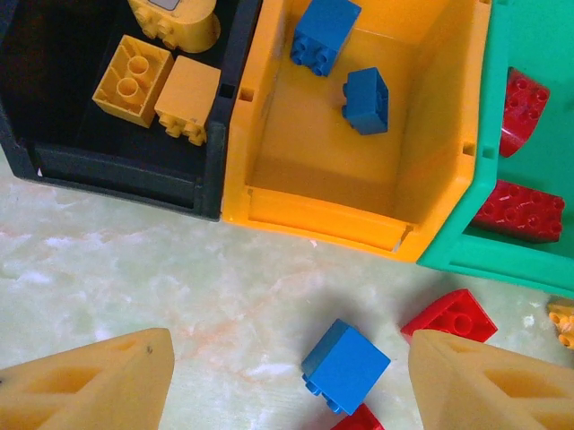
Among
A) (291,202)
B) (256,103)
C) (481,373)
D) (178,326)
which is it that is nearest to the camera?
(481,373)

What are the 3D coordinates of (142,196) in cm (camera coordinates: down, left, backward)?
(-1.0, 8.4, -20.3)

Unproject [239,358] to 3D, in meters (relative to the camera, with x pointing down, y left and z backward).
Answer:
(0.092, 0.030, -0.225)

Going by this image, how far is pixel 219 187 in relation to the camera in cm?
18.9

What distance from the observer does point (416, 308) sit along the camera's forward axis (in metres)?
0.24

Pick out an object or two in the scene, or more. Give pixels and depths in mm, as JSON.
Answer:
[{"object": "loose blue brick", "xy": [345, 365], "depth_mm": 200}, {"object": "black bin", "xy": [117, 170], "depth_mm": 195}]

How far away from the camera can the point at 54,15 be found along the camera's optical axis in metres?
0.19

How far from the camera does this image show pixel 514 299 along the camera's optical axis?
0.25 metres

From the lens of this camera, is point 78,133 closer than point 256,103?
No

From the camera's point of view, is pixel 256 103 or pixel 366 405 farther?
pixel 366 405

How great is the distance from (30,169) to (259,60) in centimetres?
14.2

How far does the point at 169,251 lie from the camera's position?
0.758 ft

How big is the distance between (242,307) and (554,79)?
289mm

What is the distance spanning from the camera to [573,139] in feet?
0.87

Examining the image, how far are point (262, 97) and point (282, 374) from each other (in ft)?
0.56

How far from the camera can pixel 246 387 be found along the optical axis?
8.76 inches

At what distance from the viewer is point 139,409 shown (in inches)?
2.97

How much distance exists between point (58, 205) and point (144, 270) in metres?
0.07
